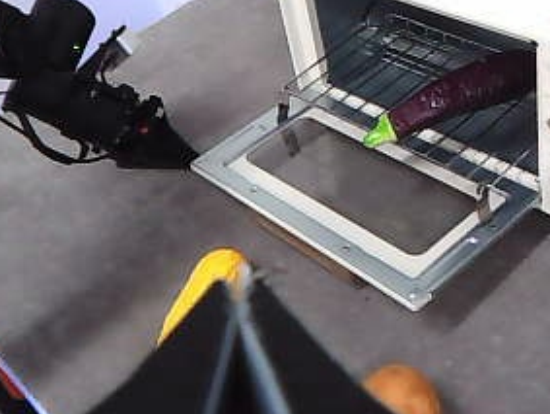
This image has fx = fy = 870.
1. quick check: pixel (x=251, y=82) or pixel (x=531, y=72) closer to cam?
Pixel (x=531, y=72).
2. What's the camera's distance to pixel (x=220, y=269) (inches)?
29.8 in.
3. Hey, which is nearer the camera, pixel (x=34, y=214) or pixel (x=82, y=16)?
Pixel (x=82, y=16).
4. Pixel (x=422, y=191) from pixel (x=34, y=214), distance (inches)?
15.7 in.
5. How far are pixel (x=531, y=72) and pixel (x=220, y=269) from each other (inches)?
12.2 in.
